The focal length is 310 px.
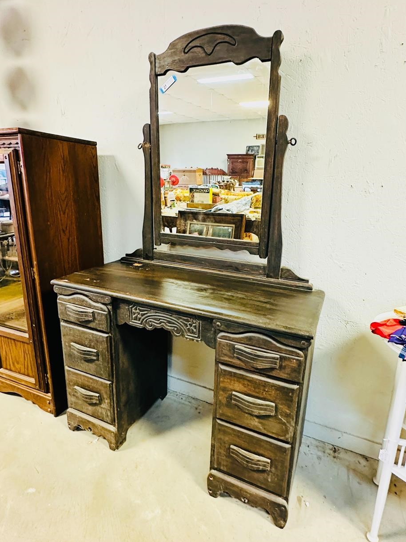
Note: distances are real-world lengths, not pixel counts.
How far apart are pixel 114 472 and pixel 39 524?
33 centimetres

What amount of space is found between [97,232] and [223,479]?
145cm

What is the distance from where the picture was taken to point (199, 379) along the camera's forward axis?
1927 millimetres

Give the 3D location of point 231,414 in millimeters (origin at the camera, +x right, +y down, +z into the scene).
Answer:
(111, 554, 1212)

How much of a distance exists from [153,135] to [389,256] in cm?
124

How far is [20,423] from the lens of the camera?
1.73m

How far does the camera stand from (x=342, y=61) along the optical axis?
126 cm

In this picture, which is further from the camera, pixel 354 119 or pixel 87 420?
pixel 87 420

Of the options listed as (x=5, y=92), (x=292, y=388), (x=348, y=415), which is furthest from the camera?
(x=5, y=92)

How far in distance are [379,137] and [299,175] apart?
337mm

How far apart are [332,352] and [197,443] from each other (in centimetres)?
84

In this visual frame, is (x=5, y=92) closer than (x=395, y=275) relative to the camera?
No

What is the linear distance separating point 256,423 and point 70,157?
5.08 ft

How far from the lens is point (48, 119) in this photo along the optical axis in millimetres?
1998

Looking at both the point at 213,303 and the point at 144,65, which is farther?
the point at 144,65

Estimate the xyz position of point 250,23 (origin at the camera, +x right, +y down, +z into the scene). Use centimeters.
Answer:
(21, -109, 137)

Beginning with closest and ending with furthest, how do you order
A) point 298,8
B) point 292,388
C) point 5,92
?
1. point 292,388
2. point 298,8
3. point 5,92

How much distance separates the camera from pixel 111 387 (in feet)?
4.91

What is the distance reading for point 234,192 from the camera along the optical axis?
1.48 m

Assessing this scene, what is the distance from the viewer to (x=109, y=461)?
1.52m

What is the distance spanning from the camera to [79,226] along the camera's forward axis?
177 cm

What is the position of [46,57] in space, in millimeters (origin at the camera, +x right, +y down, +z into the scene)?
(-952, -1301, 1903)

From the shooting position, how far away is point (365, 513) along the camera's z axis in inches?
51.1
